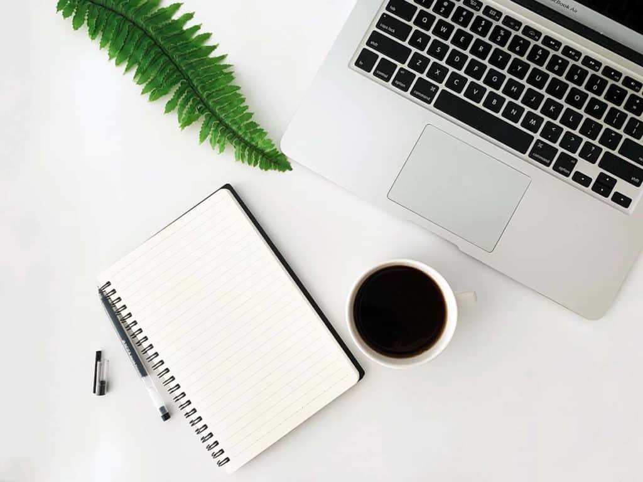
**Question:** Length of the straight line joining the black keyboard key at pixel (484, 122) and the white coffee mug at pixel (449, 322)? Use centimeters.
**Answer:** 18.1

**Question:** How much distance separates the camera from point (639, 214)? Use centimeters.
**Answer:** 68.2

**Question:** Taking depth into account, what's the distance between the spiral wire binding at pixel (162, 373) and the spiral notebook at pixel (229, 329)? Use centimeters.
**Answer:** 7.3

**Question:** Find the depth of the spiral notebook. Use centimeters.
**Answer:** 70.9

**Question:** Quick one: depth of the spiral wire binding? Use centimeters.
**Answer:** 71.1

